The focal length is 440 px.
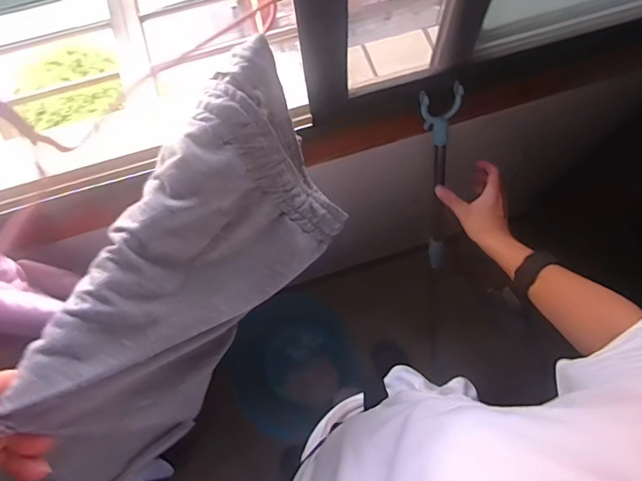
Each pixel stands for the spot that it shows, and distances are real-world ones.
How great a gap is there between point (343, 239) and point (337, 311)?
25.7 centimetres

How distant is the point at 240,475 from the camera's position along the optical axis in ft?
4.04

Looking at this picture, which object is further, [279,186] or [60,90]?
[60,90]

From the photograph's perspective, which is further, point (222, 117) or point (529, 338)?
point (529, 338)

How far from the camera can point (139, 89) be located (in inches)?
31.81

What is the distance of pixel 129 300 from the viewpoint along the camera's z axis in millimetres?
288

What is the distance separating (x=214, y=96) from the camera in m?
0.31

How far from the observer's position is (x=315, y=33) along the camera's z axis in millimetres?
450

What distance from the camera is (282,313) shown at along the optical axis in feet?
5.04

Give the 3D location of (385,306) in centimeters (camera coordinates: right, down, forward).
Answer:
(21.9, 22.1, 145.5)

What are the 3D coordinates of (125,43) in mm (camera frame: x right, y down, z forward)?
(-356, -362, 829)

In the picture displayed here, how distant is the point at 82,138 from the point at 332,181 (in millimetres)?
787

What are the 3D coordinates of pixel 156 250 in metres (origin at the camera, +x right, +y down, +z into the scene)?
(-0.111, 0.007, 0.306)

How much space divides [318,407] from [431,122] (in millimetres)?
1073

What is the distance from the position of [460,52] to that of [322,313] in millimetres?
1124

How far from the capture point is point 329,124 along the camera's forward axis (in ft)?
1.95

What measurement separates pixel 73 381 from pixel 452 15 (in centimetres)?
50.3

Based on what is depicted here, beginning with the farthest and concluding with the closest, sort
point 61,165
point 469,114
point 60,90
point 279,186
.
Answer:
point 469,114 > point 60,90 > point 61,165 > point 279,186

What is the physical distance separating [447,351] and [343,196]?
0.59 m

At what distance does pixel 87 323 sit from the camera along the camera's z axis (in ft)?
0.88

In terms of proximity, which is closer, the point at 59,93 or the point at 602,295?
the point at 602,295

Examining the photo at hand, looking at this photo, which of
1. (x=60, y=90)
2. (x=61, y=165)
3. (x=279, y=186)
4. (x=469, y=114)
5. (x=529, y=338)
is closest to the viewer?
(x=279, y=186)

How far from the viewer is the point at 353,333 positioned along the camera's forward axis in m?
1.51
